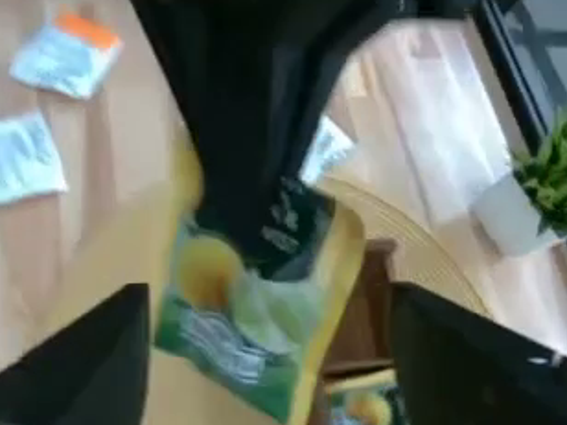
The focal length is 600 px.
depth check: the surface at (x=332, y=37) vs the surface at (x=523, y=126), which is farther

surface at (x=523, y=126)

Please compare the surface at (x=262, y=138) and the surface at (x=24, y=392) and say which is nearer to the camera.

surface at (x=24, y=392)

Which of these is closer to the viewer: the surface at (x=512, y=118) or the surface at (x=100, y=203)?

surface at (x=100, y=203)

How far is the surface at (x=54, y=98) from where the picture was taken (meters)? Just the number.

0.463

